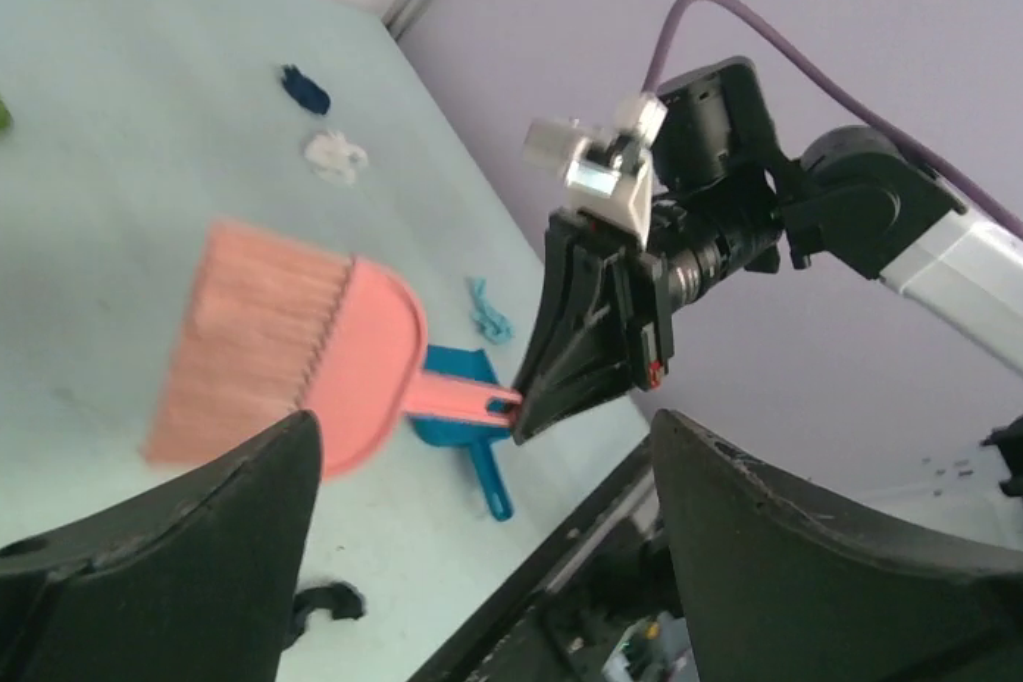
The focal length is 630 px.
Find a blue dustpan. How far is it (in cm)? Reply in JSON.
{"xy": [462, 440], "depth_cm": 55.5}
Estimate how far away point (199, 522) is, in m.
0.087
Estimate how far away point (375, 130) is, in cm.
73.1
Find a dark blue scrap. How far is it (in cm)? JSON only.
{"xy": [302, 88], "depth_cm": 66.0}
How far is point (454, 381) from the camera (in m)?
0.339
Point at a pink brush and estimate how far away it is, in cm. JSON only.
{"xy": [302, 338], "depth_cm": 27.3}
